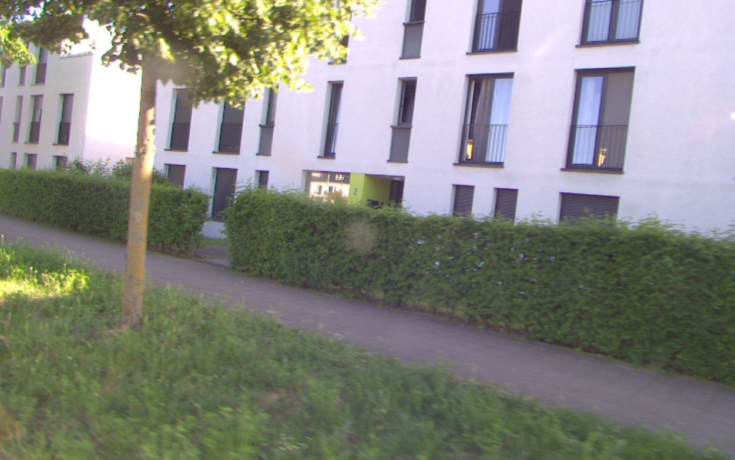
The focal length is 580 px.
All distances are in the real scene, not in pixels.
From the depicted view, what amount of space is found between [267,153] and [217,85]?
14.6 meters

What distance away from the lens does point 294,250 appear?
10409 millimetres

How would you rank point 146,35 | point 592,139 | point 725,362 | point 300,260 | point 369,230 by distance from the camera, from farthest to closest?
point 592,139, point 300,260, point 369,230, point 725,362, point 146,35

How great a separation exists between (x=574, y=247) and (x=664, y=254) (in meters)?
1.11

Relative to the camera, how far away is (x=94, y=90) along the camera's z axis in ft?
91.4

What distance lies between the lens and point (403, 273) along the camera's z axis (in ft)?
29.6

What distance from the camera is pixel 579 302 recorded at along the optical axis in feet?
23.2

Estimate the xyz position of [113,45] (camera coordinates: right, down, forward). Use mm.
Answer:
(-1982, -1399, 4847)

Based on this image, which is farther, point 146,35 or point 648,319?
point 648,319

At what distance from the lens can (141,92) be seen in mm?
5491

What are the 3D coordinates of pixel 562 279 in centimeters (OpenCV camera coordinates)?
(250, 61, 719)

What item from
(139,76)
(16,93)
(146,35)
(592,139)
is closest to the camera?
(146,35)

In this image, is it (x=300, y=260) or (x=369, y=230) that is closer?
(x=369, y=230)

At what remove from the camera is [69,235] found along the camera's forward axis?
15775mm

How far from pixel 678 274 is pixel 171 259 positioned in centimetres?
1014

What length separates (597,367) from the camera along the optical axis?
20.7 feet

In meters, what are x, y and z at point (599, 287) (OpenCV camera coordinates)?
(2.85, 0.69, 6.85)

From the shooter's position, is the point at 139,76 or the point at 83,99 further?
the point at 83,99

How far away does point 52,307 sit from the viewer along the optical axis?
6.71 metres

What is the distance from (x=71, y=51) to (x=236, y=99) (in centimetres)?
168

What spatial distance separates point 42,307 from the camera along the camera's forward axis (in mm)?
6759

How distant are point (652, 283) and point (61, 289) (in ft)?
24.0

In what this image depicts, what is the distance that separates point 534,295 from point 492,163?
801 cm
